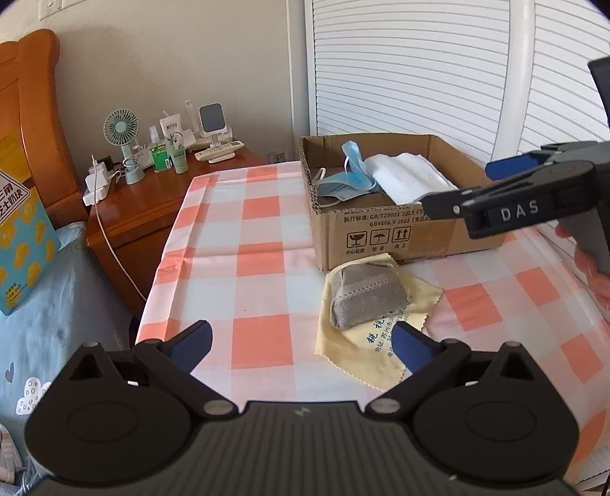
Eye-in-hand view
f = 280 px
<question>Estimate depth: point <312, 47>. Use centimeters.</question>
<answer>The depth is 82.2 centimeters.</answer>
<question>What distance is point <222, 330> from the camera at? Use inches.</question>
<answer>Roughly 10.4 inches from the viewpoint.</answer>
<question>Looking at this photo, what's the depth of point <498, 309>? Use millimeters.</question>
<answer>Maybe 250 millimeters.</answer>
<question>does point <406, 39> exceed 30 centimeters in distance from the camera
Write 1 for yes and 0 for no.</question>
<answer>1</answer>
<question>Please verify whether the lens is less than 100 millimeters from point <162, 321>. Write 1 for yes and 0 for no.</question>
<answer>0</answer>
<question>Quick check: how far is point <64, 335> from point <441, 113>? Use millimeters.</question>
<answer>Roughly 899 millimeters.</answer>
